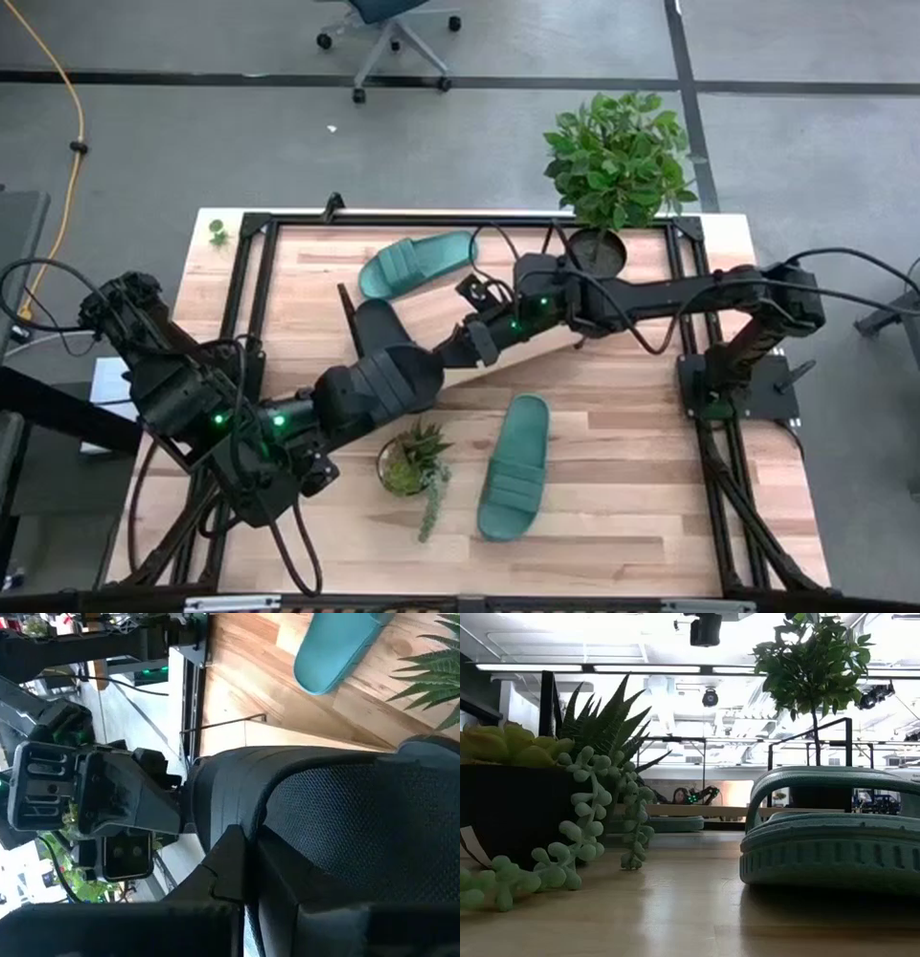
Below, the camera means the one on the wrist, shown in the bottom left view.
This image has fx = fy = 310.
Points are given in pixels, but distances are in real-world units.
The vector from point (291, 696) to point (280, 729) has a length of 0.066 metres.
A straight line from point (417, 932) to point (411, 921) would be 0.002 metres long.
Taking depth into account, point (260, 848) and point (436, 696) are 0.278 metres apart.
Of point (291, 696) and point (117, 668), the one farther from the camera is point (117, 668).
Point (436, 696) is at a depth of 0.279 metres.
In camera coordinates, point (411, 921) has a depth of 0.036 metres.
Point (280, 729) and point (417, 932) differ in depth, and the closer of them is point (417, 932).
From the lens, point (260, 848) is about 0.088 metres away.
